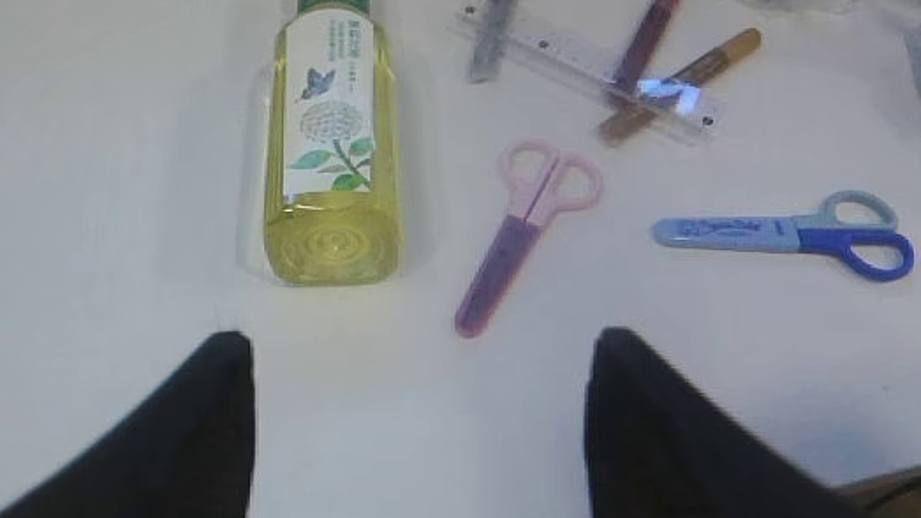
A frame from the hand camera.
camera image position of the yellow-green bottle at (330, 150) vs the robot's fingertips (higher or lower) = Higher
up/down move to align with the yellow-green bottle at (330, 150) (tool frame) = Down: 6cm
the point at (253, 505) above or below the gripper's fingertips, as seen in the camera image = Below
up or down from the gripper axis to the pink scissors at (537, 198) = Down
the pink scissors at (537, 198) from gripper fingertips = 33cm
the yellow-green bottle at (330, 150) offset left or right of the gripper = Left: 4cm
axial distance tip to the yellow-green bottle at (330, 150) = 26cm
